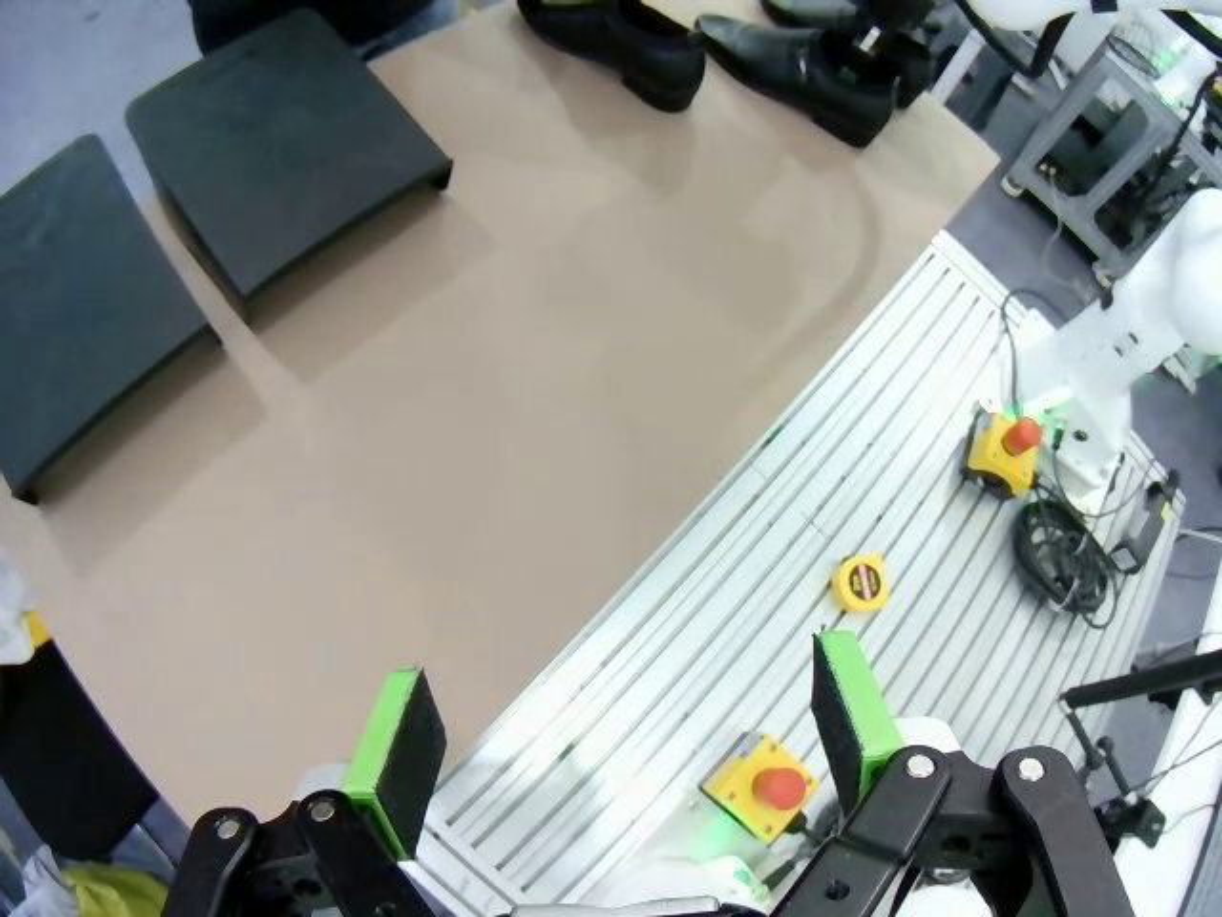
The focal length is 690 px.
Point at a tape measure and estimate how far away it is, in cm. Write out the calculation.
Position in the image: (862, 581)
Endpoints: (860, 554), (860, 612)
Size in pixels = 612 - 554 = 58 px
Physical size ~ 6.0 cm
Depth = focal length * physical size / size in pixels = 690 * 6.0 / 58 = 71.4 cm
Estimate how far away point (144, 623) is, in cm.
43.4
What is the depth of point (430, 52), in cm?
67.9
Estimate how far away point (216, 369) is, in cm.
51.1
